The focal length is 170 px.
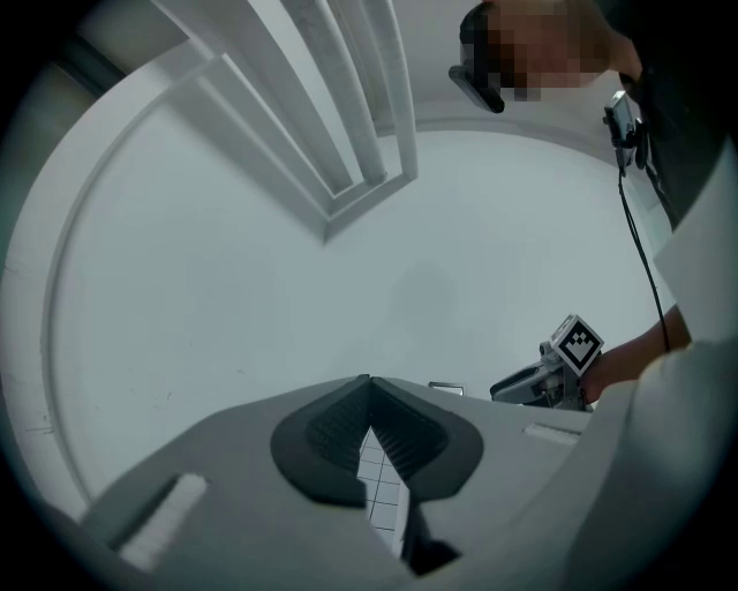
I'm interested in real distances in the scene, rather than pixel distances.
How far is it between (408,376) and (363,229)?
2.605ft

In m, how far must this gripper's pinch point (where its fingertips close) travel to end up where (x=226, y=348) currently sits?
0.577

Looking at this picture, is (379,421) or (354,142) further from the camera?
(354,142)

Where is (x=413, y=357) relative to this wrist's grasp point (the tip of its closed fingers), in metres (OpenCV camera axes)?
(0.187, 0.230, 0.612)

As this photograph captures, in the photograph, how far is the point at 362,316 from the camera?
0.831 meters

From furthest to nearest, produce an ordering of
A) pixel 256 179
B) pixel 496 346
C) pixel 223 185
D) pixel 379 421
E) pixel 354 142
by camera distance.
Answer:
pixel 354 142
pixel 496 346
pixel 256 179
pixel 223 185
pixel 379 421

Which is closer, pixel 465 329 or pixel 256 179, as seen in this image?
pixel 256 179

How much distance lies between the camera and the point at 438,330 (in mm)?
720

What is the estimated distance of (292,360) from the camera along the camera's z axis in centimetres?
73.8

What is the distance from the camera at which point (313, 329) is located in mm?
888

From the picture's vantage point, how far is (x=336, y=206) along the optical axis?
41.64 inches

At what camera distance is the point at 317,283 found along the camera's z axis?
945mm

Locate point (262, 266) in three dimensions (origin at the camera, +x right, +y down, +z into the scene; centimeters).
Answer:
(-39.7, -9.9, 58.7)

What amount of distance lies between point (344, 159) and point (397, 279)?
30.66 inches

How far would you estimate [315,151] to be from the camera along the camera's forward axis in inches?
31.18

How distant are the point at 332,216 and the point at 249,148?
0.629 m

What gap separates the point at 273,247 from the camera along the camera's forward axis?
635 mm

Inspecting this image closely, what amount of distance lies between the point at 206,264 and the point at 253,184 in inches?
13.25

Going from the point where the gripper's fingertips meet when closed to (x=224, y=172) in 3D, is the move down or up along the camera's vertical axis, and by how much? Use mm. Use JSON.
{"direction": "up", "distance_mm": 431}

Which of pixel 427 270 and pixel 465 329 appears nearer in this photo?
pixel 465 329

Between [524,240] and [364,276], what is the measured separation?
0.843 m

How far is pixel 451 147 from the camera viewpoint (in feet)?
3.063

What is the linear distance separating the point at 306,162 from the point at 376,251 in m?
0.616

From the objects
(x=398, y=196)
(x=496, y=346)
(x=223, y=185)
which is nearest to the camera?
(x=223, y=185)

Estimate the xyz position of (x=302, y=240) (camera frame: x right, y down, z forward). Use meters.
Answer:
(-0.325, -0.255, 0.808)

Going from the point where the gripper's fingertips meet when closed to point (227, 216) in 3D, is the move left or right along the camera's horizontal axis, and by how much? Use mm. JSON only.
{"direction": "left", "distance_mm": 450}

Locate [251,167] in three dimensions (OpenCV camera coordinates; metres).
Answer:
(-0.424, -0.452, 0.480)
